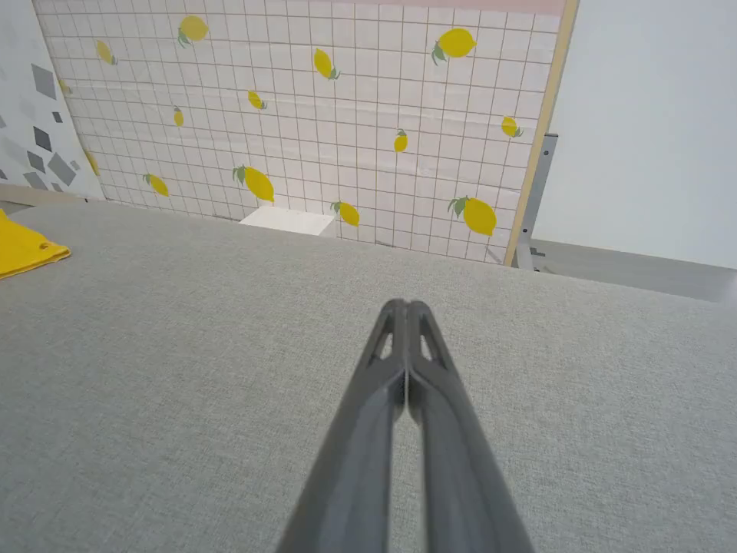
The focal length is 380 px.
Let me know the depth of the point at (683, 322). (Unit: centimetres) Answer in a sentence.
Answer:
In this image, the depth of the point at (683, 322) is roughly 35 cm.
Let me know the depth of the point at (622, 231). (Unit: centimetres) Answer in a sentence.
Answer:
In this image, the depth of the point at (622, 231) is roughly 97 cm.
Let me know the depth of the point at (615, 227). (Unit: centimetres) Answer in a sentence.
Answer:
In this image, the depth of the point at (615, 227) is roughly 97 cm.
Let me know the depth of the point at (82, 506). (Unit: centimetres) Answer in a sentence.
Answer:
In this image, the depth of the point at (82, 506) is roughly 21 cm.
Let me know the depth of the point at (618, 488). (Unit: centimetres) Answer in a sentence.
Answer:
In this image, the depth of the point at (618, 488) is roughly 21 cm.
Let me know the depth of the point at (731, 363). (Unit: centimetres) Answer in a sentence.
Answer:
In this image, the depth of the point at (731, 363) is roughly 30 cm.
